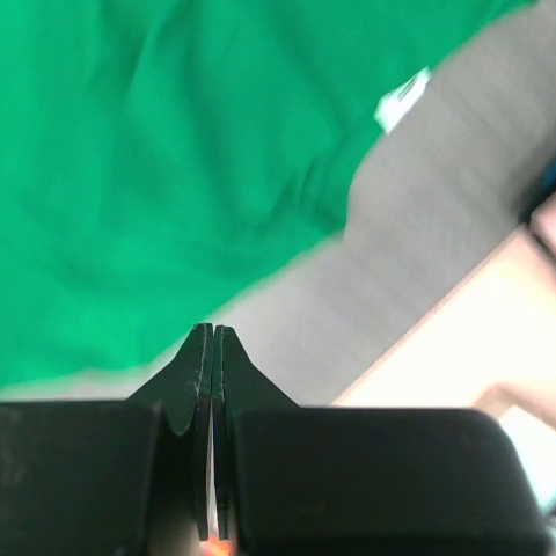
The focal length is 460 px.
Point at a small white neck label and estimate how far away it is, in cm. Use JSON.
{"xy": [397, 103], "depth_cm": 24.2}
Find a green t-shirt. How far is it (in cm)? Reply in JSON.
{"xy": [80, 170], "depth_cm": 24.5}
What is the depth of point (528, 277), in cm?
28.8
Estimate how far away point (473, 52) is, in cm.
24.1
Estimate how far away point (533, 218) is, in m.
0.252
